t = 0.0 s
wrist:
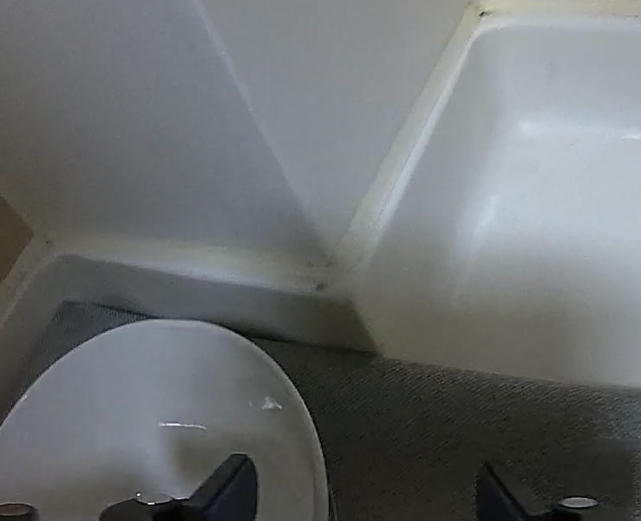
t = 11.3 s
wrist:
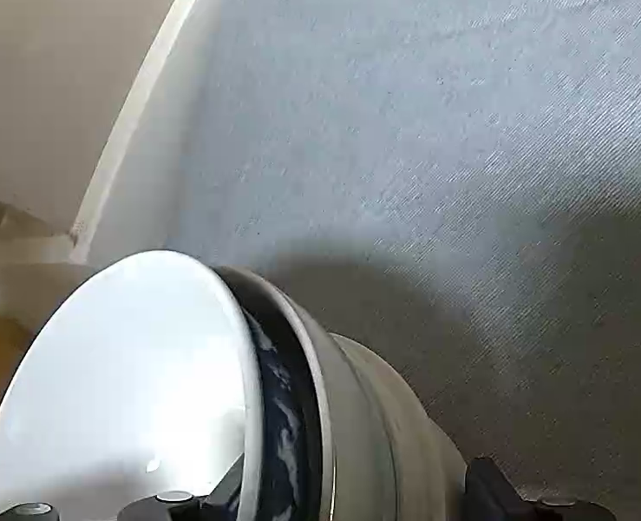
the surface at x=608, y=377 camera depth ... 182 millimetres
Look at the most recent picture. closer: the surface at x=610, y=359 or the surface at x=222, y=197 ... the surface at x=610, y=359
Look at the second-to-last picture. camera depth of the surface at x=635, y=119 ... 257 millimetres
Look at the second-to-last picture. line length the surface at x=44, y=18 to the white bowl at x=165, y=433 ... 133 millimetres
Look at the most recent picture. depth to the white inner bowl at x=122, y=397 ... 175 millimetres
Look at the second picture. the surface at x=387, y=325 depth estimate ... 241 millimetres
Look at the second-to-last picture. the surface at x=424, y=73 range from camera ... 262 millimetres
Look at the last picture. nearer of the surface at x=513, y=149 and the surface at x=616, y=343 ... the surface at x=616, y=343
